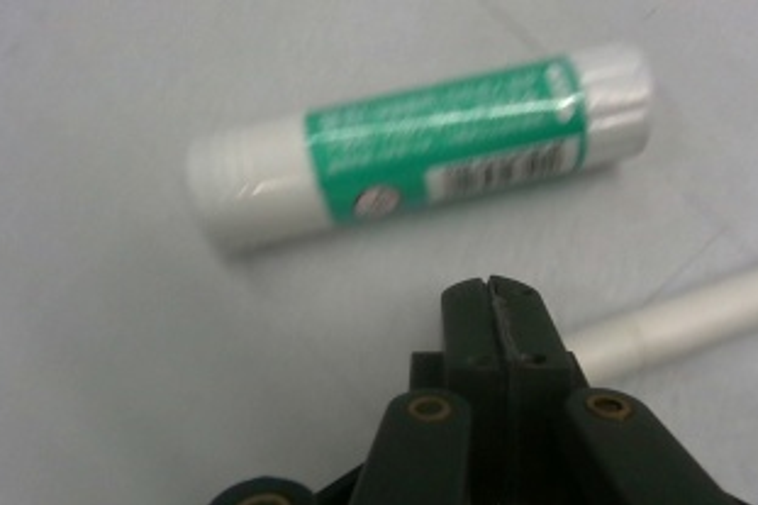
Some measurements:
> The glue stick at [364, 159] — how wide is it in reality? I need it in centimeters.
About 2.4 centimeters across.
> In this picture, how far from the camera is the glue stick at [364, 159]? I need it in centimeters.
Its depth is about 10.7 centimeters.
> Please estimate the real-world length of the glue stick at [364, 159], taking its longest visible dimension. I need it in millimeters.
Roughly 96 millimeters.
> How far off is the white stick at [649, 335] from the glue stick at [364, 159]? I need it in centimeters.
Around 7.6 centimeters, point to point.
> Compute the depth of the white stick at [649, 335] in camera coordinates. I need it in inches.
Maybe 4.9 inches.
